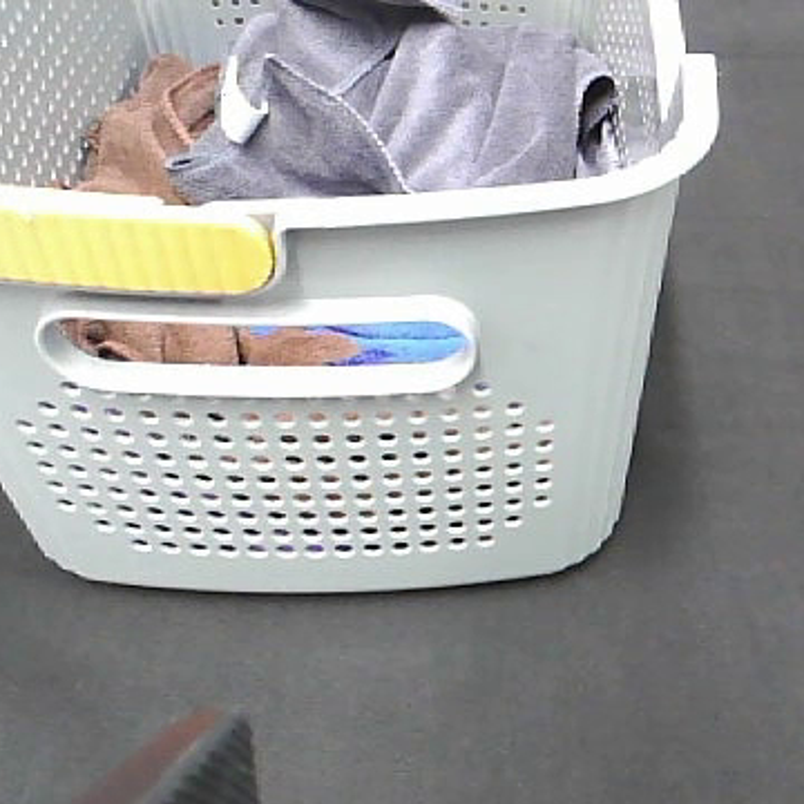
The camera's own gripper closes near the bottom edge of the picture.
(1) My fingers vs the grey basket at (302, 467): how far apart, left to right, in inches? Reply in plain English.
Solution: Taken left-right from the claw, the grey basket at (302, 467) is located 3.4 inches left.
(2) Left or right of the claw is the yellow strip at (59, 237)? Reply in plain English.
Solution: Compared with the jaws, the yellow strip at (59, 237) is off to the left.
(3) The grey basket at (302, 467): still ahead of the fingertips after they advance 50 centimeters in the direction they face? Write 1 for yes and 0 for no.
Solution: 0
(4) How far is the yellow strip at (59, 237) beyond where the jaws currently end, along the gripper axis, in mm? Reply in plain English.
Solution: Looking down the gripper's axis, the fingertips are behind the yellow strip at (59, 237) by 184 millimeters.
